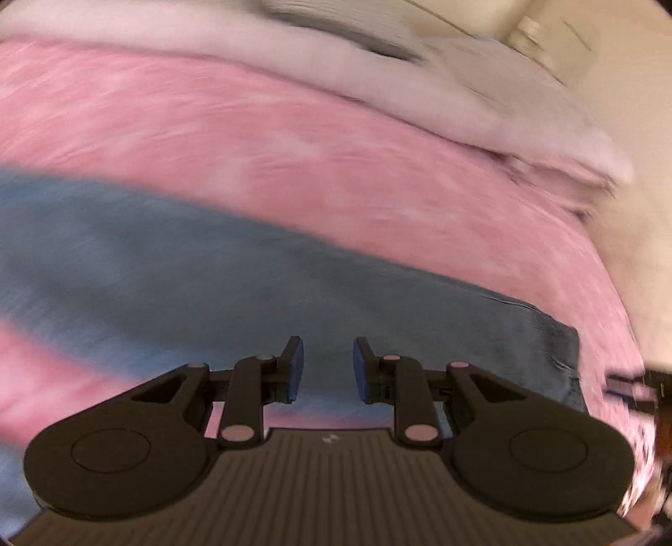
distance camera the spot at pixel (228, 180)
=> About 13.9 in.
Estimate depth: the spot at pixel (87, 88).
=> About 13.7 in.
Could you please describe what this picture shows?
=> A black robot gripper is above a bed with a mottled pink cover, with a long piece of blue-grey fabric laid across it and pillows or bedding towards the back.
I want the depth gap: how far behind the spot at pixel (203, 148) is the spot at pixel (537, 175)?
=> About 13.5 in.
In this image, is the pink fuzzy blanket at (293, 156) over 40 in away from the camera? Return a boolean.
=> False
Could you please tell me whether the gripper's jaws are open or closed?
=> The gripper's jaws are open.
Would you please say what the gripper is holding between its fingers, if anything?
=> Nothing
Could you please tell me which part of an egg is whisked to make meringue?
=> The egg white
